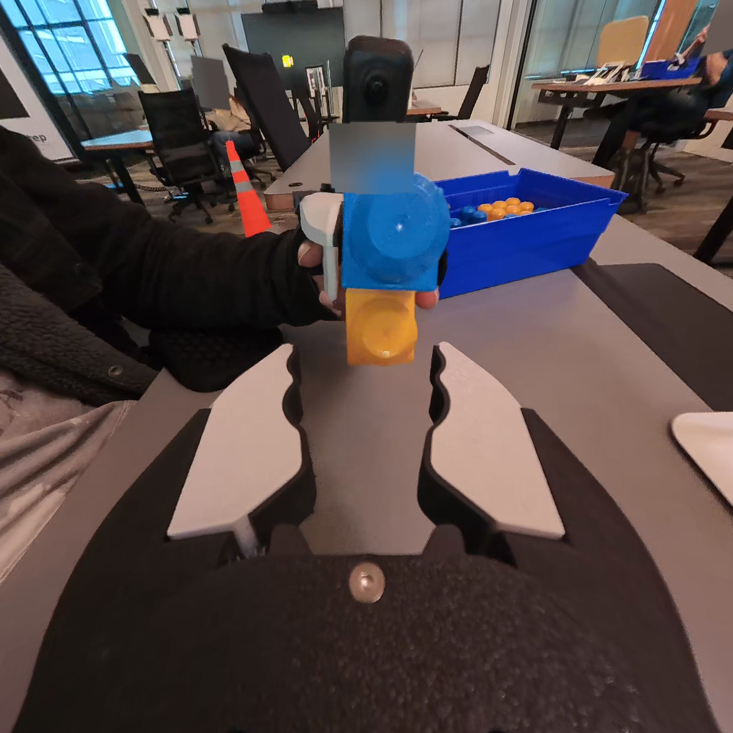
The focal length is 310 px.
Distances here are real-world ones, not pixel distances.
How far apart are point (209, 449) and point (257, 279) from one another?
0.286 meters

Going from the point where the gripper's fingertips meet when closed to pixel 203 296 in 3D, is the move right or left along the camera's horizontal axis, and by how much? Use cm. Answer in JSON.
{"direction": "left", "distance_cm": 17.9}

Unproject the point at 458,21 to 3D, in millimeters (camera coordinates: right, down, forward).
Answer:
(1465, -5499, 4908)

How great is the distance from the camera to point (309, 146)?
3.899 feet

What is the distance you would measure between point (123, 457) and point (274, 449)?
28.4 centimetres

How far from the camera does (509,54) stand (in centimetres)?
497.6

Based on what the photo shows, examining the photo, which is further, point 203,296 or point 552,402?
point 203,296

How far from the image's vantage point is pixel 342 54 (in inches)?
169.72

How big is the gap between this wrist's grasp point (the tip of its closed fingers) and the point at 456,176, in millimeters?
743

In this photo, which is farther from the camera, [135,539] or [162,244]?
[162,244]

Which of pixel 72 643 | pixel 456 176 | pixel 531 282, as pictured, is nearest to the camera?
pixel 72 643

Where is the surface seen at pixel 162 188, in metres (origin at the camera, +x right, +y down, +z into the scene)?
(-2.608, -2.277, 3.924)

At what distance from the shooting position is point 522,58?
3.392 m

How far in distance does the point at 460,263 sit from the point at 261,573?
1.358ft

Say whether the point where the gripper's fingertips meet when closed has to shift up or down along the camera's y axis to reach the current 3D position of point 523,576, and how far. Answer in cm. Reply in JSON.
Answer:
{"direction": "down", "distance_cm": 4.3}

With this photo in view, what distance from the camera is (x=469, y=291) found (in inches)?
17.52

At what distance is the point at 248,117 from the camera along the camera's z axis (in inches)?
137.54

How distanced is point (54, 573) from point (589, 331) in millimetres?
537

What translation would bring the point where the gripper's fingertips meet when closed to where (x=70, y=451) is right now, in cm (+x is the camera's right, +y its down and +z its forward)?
(-26.5, 8.5, 13.1)

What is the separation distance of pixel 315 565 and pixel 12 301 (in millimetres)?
338

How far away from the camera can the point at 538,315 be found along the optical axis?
0.397 m

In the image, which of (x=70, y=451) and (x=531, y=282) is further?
(x=531, y=282)

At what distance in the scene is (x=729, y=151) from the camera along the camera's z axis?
11.792 feet

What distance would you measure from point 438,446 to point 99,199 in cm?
41.7

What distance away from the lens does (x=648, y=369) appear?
317mm

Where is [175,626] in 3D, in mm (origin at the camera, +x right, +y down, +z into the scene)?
(-28, 38, 45)

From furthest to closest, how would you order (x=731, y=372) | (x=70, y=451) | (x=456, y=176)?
(x=456, y=176), (x=731, y=372), (x=70, y=451)
